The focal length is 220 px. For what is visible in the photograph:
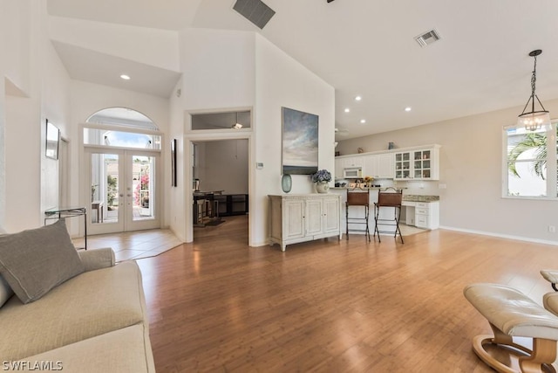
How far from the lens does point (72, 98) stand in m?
4.59

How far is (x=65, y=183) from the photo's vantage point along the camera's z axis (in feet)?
14.7

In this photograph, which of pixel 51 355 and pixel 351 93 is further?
pixel 351 93

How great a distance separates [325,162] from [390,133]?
3766 millimetres

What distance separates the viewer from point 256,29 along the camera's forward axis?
400 centimetres

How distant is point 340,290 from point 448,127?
19.9 feet

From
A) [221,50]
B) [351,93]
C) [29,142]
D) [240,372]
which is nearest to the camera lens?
[240,372]

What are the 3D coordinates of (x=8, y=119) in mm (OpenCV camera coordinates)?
(-3359, -833, 2682)

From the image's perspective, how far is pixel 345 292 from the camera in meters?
2.43

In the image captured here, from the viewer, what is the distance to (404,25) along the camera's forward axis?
131 inches

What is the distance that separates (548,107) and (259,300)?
7128 mm

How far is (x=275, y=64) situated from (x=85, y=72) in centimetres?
383

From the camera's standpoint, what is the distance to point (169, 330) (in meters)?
1.79

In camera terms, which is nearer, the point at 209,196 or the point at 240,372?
the point at 240,372

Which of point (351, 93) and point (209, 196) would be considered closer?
point (351, 93)

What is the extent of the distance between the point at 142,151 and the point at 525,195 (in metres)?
9.06

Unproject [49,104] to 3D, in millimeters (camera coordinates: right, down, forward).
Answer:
(-3662, -1306, 3445)

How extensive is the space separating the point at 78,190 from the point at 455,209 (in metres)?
9.23

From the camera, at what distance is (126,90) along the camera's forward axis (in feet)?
16.7

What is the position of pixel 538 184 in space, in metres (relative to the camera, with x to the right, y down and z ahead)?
(5.66, -0.04, 4.72)

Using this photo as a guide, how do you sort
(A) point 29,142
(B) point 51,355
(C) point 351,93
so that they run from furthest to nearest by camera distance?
(C) point 351,93, (A) point 29,142, (B) point 51,355

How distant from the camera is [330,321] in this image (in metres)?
1.92

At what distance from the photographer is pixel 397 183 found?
720 cm
